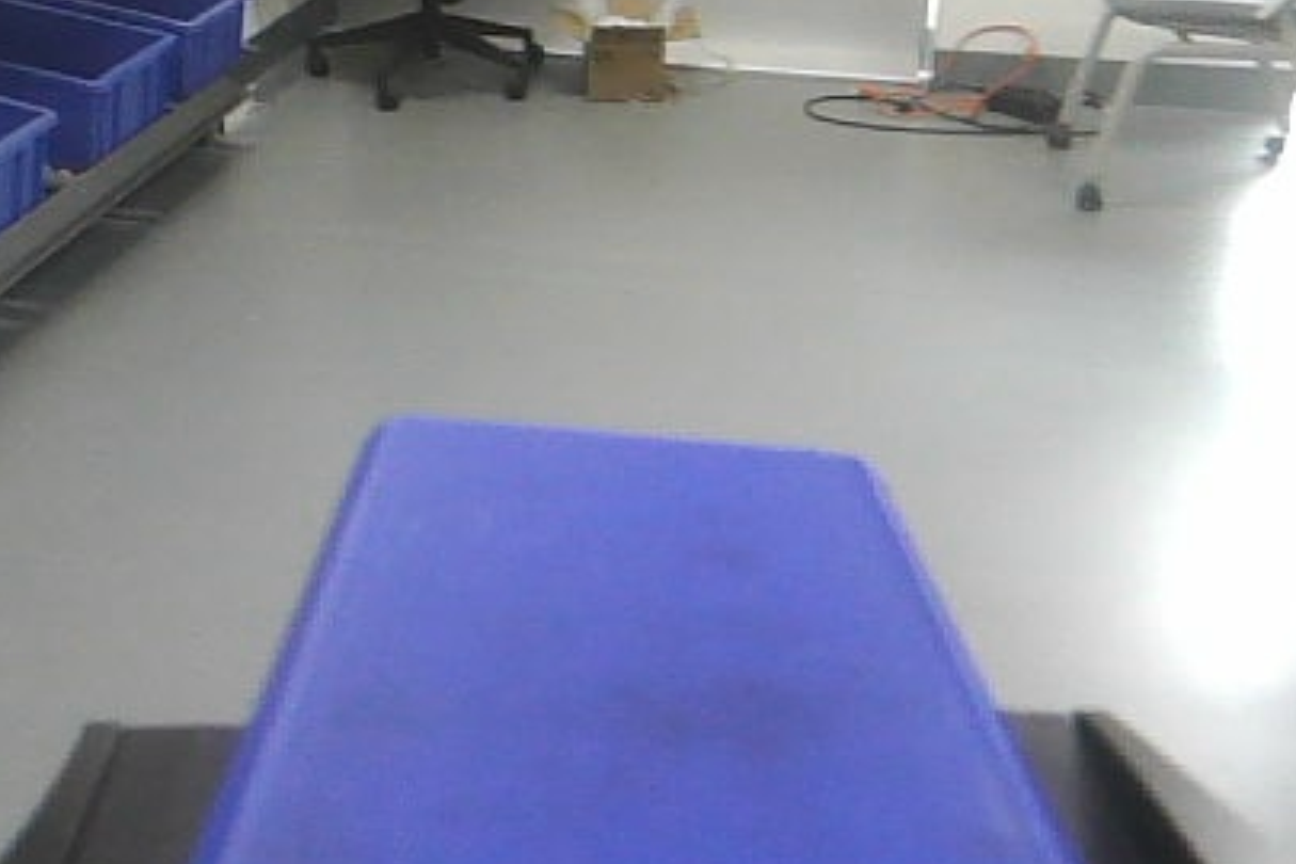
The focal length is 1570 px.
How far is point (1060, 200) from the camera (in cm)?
329.6
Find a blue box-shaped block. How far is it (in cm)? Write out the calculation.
Position in the image: (632, 830)
Opposite edges: (212, 819), (1051, 819)
Apparent size = 1051 - 212 = 839 px
Physical size ≈ 4.2 cm
Depth = focal length * physical size / apparent size = 1570 * 4.2 / 839 = 7.9 cm
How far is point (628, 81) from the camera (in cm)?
383.6
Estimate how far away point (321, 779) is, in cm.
8.0
